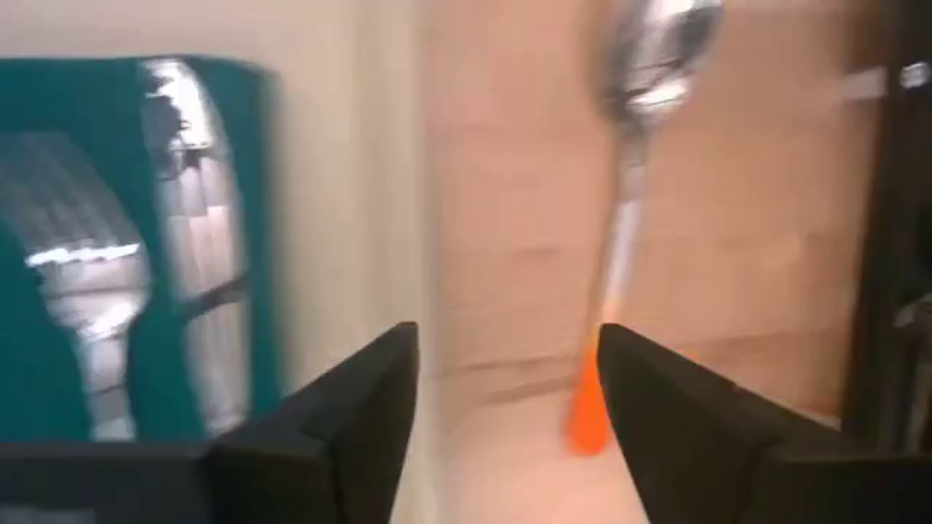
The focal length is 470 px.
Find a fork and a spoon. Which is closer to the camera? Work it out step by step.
Fork: pixel (63, 216), depth ≈ 15.0 cm
Spoon: pixel (658, 44), depth ≈ 17.4 cm
Compare the depths: 15.0 < 17.4
Closer: fork
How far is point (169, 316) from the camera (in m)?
0.161
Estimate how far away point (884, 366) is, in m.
0.223
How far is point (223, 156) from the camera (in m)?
0.157
